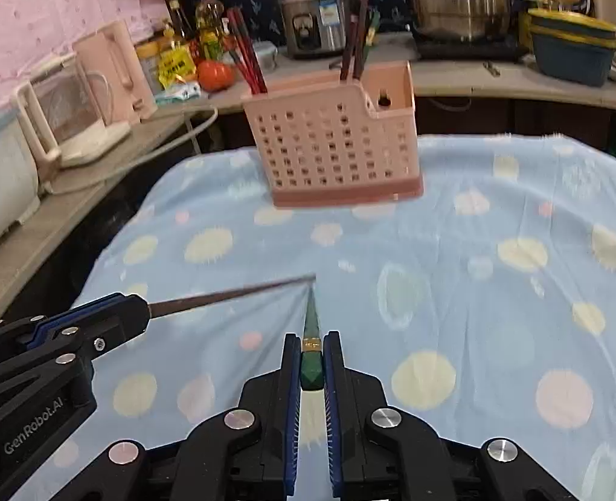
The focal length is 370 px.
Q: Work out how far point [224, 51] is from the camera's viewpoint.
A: 103.4 centimeters
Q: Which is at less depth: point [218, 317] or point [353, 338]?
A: point [353, 338]
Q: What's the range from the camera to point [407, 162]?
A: 40.2 centimeters
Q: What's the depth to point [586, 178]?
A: 35.7 centimeters
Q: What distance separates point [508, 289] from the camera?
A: 29.0 centimeters
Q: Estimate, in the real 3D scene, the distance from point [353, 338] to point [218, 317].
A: 13.2 centimeters
